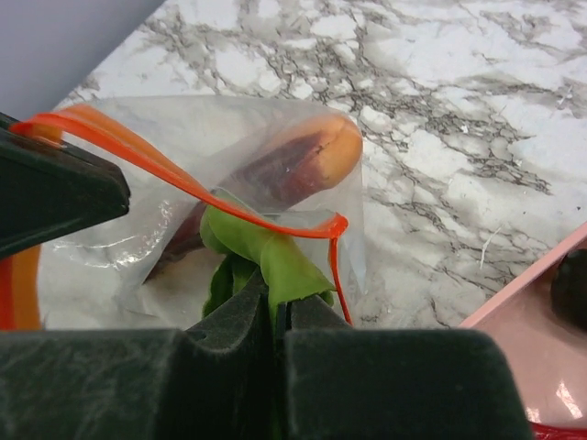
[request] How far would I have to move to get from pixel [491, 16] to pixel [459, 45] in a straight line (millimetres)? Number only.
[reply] 49
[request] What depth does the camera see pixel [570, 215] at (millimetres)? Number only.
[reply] 283
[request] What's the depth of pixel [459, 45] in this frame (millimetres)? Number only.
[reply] 371
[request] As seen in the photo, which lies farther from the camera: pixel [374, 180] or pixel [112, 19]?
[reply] pixel [112, 19]
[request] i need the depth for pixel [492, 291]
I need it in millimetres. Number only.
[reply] 275
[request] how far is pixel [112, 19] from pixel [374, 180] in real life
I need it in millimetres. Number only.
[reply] 458
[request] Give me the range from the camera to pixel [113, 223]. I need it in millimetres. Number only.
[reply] 380
